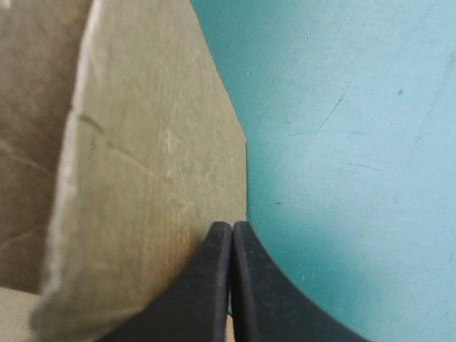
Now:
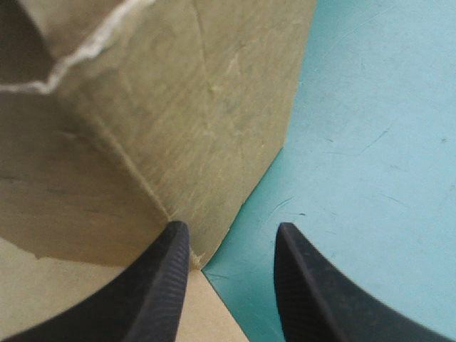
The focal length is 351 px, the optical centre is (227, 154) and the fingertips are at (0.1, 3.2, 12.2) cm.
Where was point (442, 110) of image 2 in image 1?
[393, 61]
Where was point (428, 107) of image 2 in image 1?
[379, 63]
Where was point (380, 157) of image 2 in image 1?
[340, 126]
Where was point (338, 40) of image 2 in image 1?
[275, 17]
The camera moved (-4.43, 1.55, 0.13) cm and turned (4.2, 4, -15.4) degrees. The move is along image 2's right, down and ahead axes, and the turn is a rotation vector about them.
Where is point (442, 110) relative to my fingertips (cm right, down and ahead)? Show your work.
In image 1: (393, 61)
Lens distortion: small
Without the rotation = (393, 61) rotated by (-4.2, -4, 15.4) degrees = (377, 132)
Shift in x = 377 − 442 = -65 px
Pixels from centre = 377 − 227 = 150 px
Depth = (focal length × move right − pixels from centre × move ahead) / shift = (351 × (-4.43) − 150 × 0.13) / (-65) = (-1554.93 − 19.5) / (-65) = -1574.43 / (-65) = 24.2 cm
Right of the camera = (x − centre x) × depth / focal length = (442 − 227) × 24.2 / 351 = 14.8 cm
Down from the camera = (y − centre y) × depth / focal length = (110 − 154) × 24.2 / 351 = -3.0 cm
Offset = (right, down, depth) − fingertips = (14.8, -3.0, 24.2) − (0.1, 3.2, 12.2) = (14.7, -6.2, 12.0) cm
If I closed now, would that point be between the fingertips? no
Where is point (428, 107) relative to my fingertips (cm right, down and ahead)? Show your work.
In image 1: (379, 63)
Lens distortion: small
Without the rotation = (379, 63) rotated by (-4.2, -4, 15.4) degrees = (364, 130)
Shift in x = 364 − 428 = -64 px
Pixels from centre = 364 − 227 = 137 px
Depth = (focal length × move right − pixels from centre × move ahead) / shift = (351 × (-4.43) − 137 × 0.13) / (-64) = (-1554.93 − 17.81) / (-64) = -1572.74 / (-64) = 24.6 cm
Right of the camera ≈ 14.0 cm
Down from the camera ≈ -3.2 cm
Offset = (right, down, depth) − fingertips = (14.0, -3.2, 24.6) − (0.1, 3.2, 12.2) = (13.9, -6.4, 12.4) cm
If I closed now, would that point be between the fingertips? no
